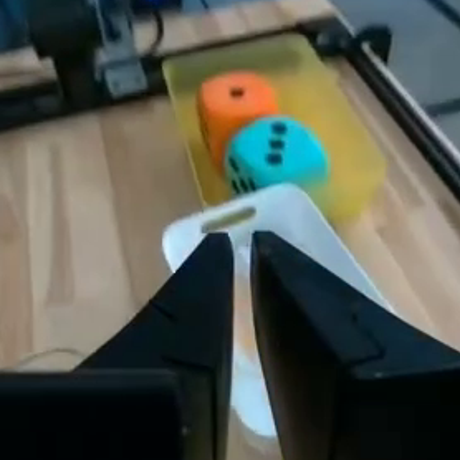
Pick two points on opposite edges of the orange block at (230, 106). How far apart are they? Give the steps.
Physical span ≈ 9.4 cm
Endpoints: (203, 136), (260, 76)
Span in pixels = √((260 - 203)² + (136 - 76)²) = 83 px
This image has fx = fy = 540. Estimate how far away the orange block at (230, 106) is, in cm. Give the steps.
Depth = focal length × physical span / span in pixels = 540 × 9.4 / 83 = 61.2 cm
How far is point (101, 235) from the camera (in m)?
0.576
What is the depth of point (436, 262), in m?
0.517
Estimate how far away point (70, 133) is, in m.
0.696
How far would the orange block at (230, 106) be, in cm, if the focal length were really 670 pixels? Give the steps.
Depth = focal length × physical span / span in pixels = 670 × 9.4 / 83 = 75.9 cm
